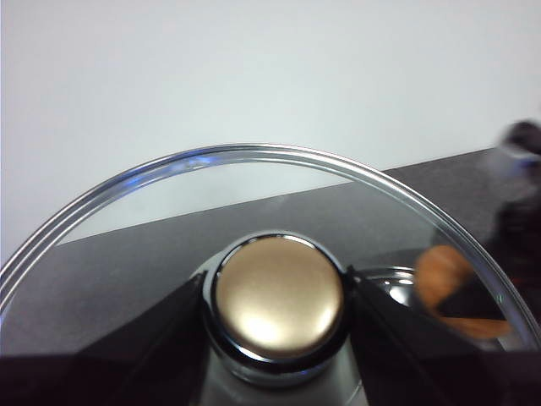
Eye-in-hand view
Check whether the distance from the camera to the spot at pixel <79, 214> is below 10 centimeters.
no

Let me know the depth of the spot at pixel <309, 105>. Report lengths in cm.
79.8 centimeters

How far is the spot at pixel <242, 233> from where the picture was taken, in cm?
81.3 centimeters

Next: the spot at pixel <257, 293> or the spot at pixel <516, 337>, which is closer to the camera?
the spot at pixel <257, 293>

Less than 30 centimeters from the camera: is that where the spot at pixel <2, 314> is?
yes

